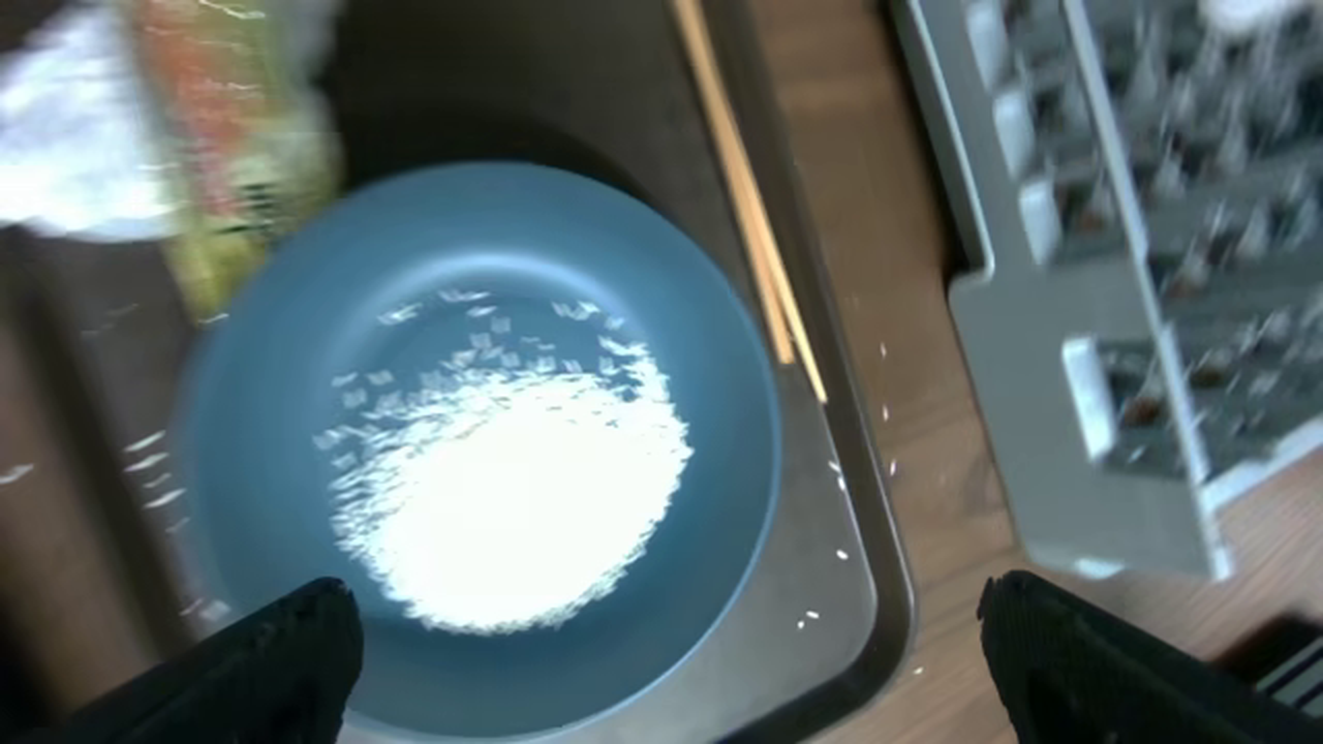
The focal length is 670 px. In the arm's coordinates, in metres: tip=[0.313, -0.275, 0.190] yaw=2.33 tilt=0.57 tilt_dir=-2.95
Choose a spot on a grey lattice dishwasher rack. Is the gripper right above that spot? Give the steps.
Grey lattice dishwasher rack: at (1086, 220)
Spot straight below the gripper: (512, 465)
Gap right in the picture ≈ 0.224 m
Gap up in the picture ≈ 0.103 m
Picture right, in the arm's axes = (cos(yaw), sin(yaw)) = (cos(2.33), sin(2.33)) = (-0.688, 0.725)
Picture up, in the arm's axes = (-sin(yaw), cos(yaw)) = (-0.725, -0.688)
Move = gap right × picture right + gap up × picture up = 0.224 × (-0.688, 0.725) + 0.103 × (-0.725, -0.688) = (-0.229, 0.092) m
Goal = tip + move = (0.313, -0.275) + (-0.229, 0.092) = (0.084, -0.183) m
Length of the move = √((-0.229)² + 0.092²) = 0.247 m
Lined up (within 0.02 m)? 0.247 ≥ 0.02, so no
